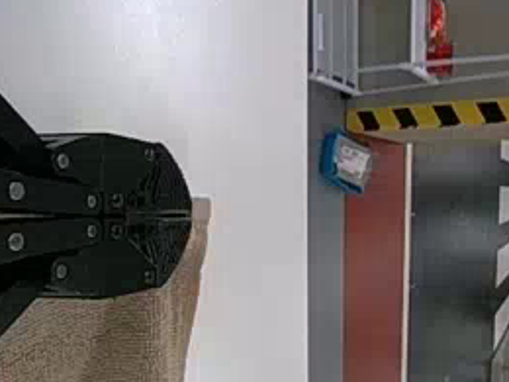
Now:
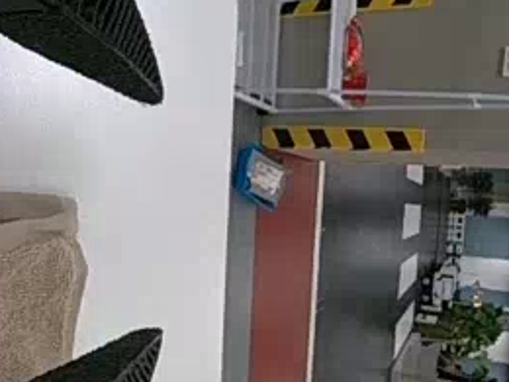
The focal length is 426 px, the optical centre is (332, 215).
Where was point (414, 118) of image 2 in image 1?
[508, 86]
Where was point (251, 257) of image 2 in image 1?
[340, 243]
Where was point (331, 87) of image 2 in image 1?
[415, 60]
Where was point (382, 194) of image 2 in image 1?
[475, 177]
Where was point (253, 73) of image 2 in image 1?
[334, 57]
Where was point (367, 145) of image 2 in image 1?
[456, 121]
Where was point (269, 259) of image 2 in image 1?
[358, 245]
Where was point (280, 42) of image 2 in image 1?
[360, 22]
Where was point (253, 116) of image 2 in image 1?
[336, 100]
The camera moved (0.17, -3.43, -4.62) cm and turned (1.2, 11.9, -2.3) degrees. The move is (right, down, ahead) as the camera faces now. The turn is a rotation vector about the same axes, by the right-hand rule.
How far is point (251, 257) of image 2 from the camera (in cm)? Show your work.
Match in image 1: (340, 243)
Lens distortion: small
With the camera's turn undone = (340, 243) rotated by (-1.2, -11.9, 2.3) degrees = (249, 251)
Shift in y = 251 - 257 = -6 px, too small to triangulate
Depth ~ 214.0 cm
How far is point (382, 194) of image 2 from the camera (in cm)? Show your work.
Match in image 1: (475, 177)
Lens distortion: small
With the camera's turn undone = (475, 177) rotated by (-1.2, -11.9, 2.3) degrees = (383, 191)
Shift in y = 191 - 194 = -3 px, too small to triangulate
Depth ~ 497.8 cm
